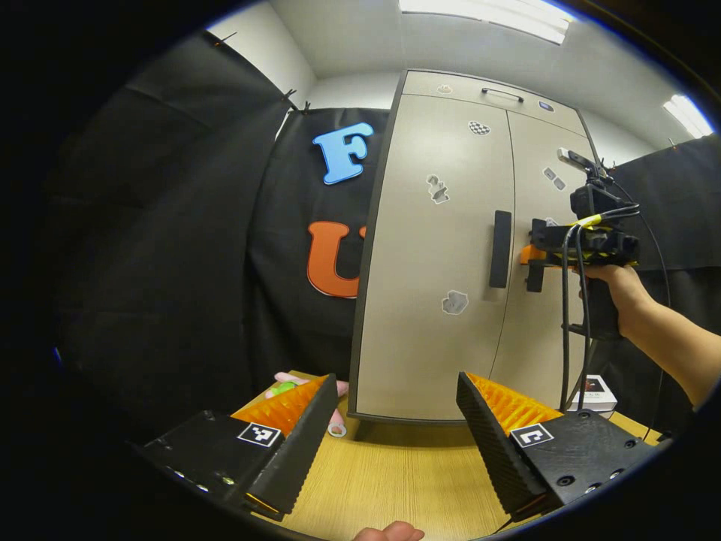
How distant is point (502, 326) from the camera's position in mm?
356

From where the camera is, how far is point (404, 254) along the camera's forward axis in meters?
0.382

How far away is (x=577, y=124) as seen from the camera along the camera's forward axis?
29.4 centimetres

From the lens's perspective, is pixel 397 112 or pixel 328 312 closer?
pixel 397 112

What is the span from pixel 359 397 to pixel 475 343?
246mm

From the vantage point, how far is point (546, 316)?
1.114ft

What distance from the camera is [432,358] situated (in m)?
0.378

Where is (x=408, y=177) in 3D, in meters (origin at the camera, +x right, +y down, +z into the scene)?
(0.077, -0.182, 0.379)

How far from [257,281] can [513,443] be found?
3.034ft

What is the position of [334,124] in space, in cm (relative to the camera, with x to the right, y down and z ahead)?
(-14.6, -71.3, 86.2)

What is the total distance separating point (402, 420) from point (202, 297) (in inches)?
25.61

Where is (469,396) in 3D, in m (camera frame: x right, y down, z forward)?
(0.059, 0.083, 0.109)

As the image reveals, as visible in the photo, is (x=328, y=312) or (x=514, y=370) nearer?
(x=514, y=370)

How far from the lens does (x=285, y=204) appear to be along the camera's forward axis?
85.0 cm

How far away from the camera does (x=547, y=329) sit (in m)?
0.340

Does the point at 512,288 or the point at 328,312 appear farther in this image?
the point at 328,312

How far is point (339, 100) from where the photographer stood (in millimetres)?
885

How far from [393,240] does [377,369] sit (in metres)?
0.256

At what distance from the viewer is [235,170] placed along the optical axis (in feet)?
2.151

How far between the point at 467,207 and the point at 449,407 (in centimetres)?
43.1

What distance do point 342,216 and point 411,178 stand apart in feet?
1.643
